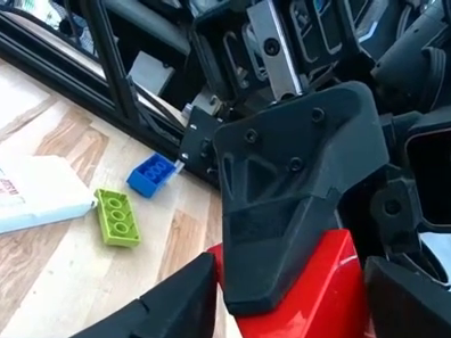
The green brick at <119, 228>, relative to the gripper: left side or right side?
left
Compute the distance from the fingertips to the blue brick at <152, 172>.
0.349 m
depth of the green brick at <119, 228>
0.348 m
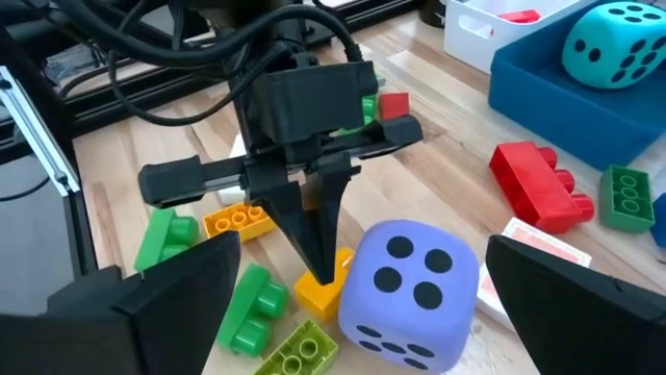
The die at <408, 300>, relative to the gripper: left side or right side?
right
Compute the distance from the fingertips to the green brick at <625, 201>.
0.328 m
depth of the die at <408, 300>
0.205 m
